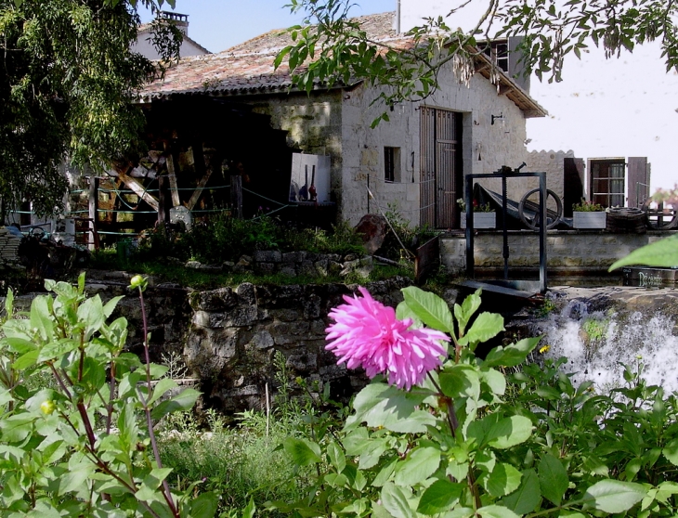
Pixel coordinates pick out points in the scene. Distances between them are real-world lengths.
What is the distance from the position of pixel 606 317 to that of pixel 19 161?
8.05 m

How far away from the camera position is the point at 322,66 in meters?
4.69

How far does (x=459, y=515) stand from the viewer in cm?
133

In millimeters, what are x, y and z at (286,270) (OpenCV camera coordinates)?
(-792, 175, 11000)

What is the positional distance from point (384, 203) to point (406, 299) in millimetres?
12957

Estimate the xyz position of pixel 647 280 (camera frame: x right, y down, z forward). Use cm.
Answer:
(492, 35, 1160)

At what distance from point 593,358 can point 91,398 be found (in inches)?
367

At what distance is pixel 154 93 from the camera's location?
14.4 metres

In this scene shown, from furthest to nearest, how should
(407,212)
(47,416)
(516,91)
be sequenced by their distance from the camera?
1. (516,91)
2. (407,212)
3. (47,416)

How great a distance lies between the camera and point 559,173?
61.1 ft

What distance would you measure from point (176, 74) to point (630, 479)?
1575 centimetres

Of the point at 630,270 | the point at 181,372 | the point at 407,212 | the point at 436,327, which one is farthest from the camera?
the point at 407,212

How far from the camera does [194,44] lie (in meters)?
24.2

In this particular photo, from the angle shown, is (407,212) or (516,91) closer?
(407,212)

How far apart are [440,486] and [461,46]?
480 cm

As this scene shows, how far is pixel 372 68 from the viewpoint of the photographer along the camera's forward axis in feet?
15.8

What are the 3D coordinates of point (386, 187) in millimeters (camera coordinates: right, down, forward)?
(941, -1398, 14336)

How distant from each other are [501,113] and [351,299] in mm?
17739

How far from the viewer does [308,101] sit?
13.4 meters

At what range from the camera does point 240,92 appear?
45.6ft

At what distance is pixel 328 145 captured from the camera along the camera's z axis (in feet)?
43.6

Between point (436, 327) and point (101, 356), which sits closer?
point (436, 327)

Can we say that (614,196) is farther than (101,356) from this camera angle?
Yes
